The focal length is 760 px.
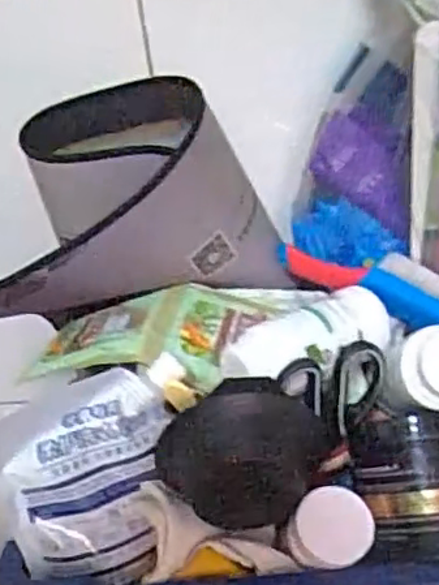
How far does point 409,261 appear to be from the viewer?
0.549 meters

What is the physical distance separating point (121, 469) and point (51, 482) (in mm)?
47

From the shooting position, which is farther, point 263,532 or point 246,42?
point 246,42

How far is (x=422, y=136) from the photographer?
48.7 centimetres

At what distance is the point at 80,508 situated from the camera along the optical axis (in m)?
0.479

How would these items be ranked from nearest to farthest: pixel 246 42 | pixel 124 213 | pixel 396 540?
pixel 396 540 → pixel 124 213 → pixel 246 42

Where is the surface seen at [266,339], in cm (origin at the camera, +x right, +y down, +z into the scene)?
(3.2, 3.2, 50.7)

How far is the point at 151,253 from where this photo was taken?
1.760ft

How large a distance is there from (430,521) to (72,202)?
336 mm

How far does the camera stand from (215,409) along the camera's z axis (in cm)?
45.8

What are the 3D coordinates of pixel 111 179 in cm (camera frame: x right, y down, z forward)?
(-7.8, -8.2, 55.5)

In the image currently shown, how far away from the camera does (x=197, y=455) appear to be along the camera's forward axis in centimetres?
47.0

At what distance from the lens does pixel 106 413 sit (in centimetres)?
48.1

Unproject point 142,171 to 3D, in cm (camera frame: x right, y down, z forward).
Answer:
(-5.5, -8.6, 55.0)

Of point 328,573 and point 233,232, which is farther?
point 233,232

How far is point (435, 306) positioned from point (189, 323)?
0.175m

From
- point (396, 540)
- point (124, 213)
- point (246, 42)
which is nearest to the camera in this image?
point (396, 540)

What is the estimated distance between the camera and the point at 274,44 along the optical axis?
0.631 m

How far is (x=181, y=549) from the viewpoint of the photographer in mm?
474

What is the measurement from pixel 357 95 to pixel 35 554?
1.230 ft

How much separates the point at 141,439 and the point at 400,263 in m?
0.224

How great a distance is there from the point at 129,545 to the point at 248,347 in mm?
154
